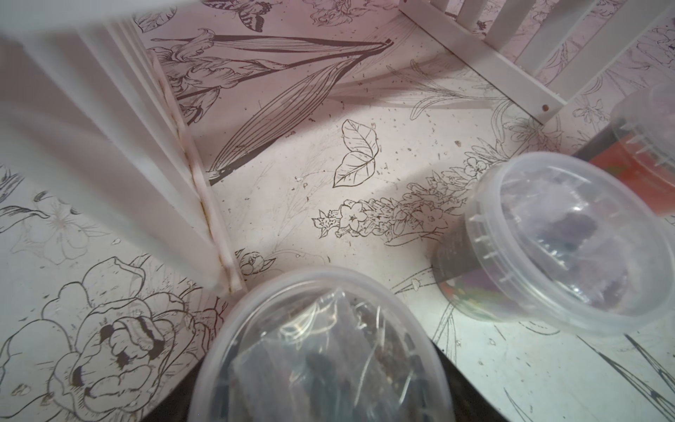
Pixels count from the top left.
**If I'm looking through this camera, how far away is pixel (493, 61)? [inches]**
That's 8.7 inches.

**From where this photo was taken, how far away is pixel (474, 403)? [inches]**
Estimated at 2.4 inches.

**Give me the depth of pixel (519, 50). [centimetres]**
26.0 centimetres or so.

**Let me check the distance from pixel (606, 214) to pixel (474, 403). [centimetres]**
roughly 9.5 centimetres

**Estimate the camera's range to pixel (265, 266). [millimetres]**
Pixel (265, 266) sits about 142 millimetres away.

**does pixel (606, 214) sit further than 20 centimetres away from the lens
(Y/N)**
N

